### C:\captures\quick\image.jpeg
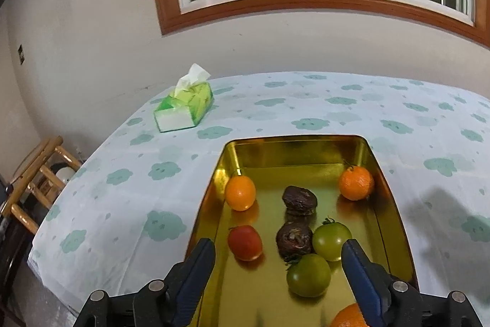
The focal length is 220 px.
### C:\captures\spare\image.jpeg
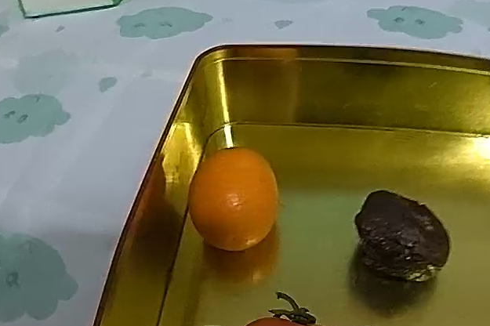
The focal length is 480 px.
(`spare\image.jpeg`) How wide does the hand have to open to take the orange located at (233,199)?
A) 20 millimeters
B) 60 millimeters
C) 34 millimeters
C

